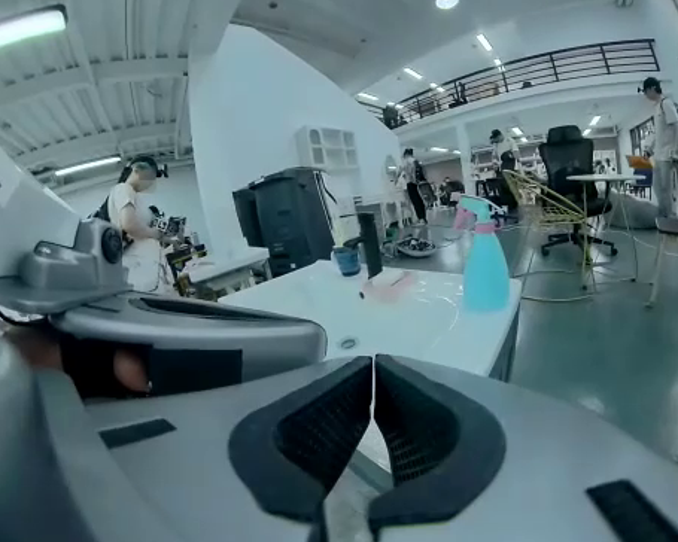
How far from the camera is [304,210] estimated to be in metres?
1.781

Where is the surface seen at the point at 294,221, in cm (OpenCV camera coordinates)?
(-36.3, -39.3, 177.5)

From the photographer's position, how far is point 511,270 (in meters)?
1.397

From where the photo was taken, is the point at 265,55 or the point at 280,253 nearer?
the point at 280,253

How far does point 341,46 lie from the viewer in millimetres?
4600

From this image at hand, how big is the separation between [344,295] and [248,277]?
1.116m

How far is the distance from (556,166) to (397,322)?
2212 millimetres

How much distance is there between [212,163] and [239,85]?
139.6cm

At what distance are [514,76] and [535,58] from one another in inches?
26.42

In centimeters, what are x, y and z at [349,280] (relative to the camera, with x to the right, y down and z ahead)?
(2.8, 2.7, 62.6)

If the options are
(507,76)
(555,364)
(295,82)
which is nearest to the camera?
(555,364)

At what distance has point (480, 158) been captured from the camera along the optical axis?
459.7 cm

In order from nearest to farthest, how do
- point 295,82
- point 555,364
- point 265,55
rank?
point 555,364 → point 265,55 → point 295,82

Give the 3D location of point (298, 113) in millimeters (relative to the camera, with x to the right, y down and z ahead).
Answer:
(-652, -2232, 2803)

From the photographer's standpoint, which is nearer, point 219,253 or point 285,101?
point 219,253

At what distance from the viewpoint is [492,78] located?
3.549 meters

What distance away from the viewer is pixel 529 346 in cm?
73.0

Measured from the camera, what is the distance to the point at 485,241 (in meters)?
0.309

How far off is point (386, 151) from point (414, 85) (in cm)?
367.6

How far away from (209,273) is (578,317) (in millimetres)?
1970

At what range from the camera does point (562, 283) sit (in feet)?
3.285

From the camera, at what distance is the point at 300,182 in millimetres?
1730

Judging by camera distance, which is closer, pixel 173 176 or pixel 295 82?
pixel 295 82
